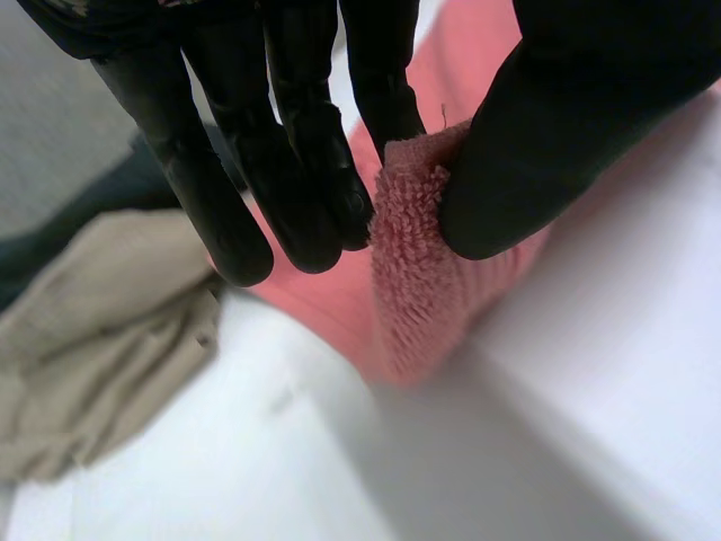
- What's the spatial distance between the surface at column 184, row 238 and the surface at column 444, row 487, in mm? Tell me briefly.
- Around 270 mm, point to point.
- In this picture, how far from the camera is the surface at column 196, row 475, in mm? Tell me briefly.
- 289 mm from the camera.
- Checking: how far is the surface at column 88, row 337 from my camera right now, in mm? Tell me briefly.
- The surface at column 88, row 337 sits about 357 mm away.
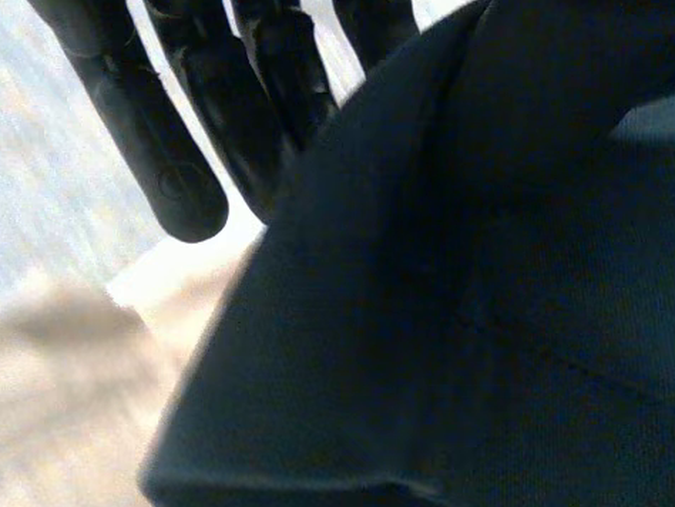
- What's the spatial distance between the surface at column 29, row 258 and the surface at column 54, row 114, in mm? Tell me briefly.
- Around 142 mm, point to point.
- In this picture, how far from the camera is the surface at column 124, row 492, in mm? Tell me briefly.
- 163 mm from the camera.
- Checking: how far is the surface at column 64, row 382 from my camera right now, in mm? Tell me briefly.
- The surface at column 64, row 382 sits about 188 mm away.
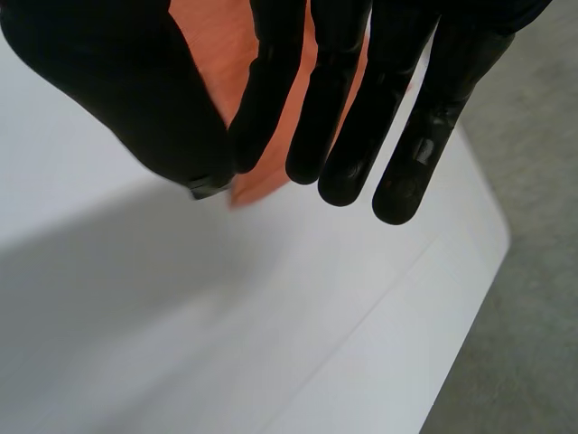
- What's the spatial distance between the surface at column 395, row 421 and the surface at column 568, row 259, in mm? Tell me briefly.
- Around 525 mm, point to point.
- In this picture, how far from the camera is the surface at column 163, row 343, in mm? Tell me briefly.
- 227 mm from the camera.
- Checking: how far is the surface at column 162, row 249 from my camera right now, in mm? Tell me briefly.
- The surface at column 162, row 249 sits about 243 mm away.
